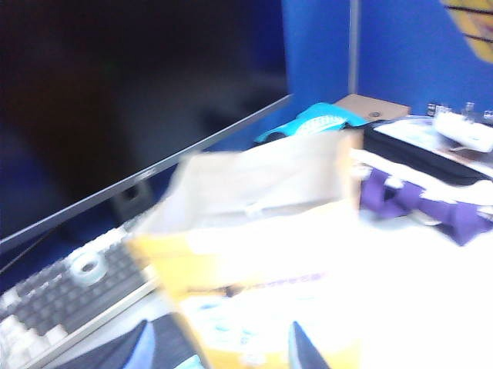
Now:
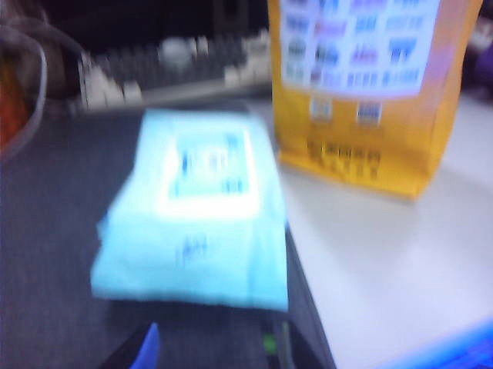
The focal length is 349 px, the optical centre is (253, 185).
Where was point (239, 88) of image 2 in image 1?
hidden
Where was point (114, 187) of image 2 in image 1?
out of view
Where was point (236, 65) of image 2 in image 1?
hidden
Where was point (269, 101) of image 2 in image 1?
hidden
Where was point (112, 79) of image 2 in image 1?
[29, 325]
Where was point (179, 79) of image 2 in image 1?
[101, 299]
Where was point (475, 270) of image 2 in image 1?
out of view
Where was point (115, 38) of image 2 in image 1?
[17, 263]
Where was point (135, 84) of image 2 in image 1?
[56, 324]
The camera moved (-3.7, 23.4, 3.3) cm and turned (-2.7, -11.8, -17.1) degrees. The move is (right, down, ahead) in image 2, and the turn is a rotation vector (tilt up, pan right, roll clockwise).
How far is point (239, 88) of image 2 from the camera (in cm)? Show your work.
Same point in image 1: hidden, so can't triangulate
Depth by eye ~ 52.6 cm
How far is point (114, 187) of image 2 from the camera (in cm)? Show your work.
Same point in image 1: out of view, so can't triangulate
Depth by eye ~ 33.3 cm
